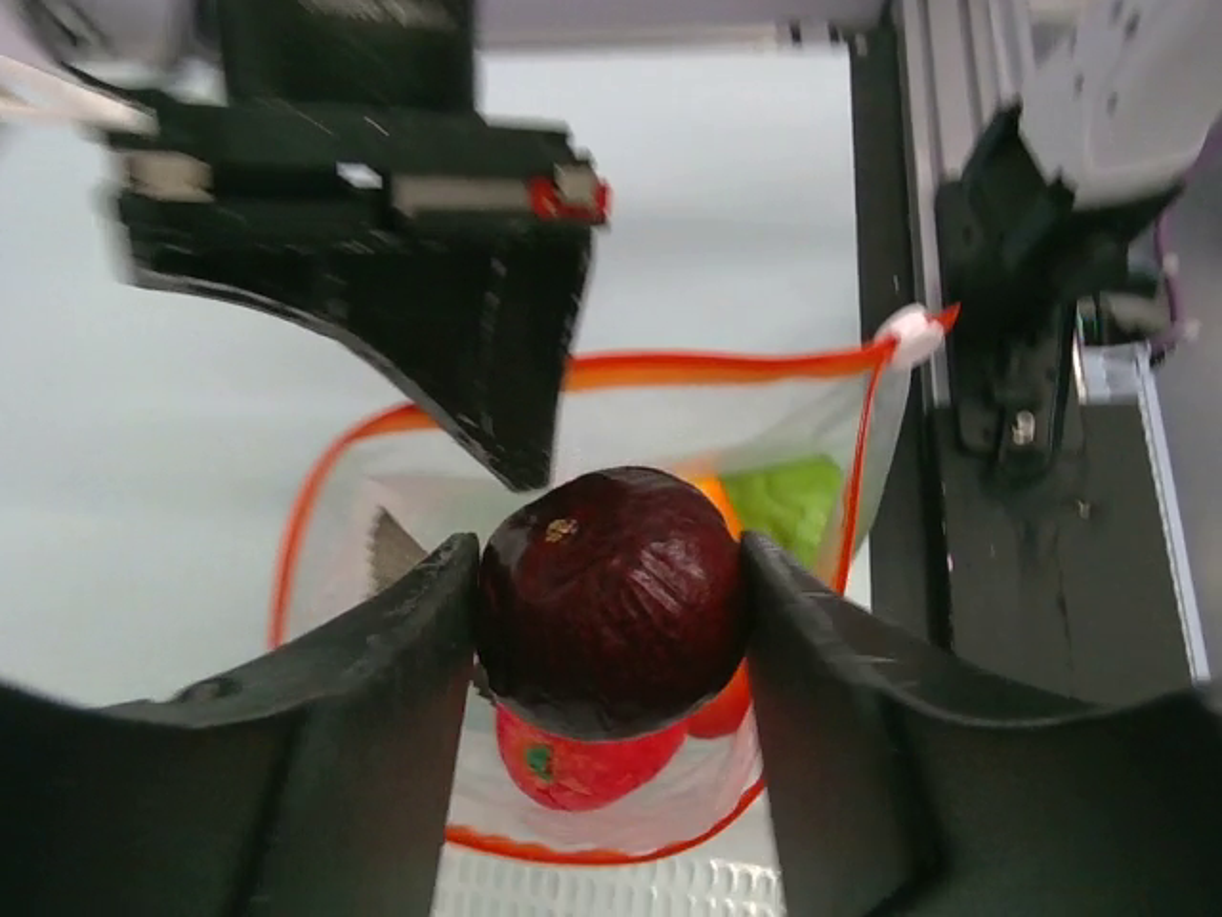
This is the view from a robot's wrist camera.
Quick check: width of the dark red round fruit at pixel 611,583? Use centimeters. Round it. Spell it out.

five centimetres

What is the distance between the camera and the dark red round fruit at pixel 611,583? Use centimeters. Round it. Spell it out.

twelve centimetres

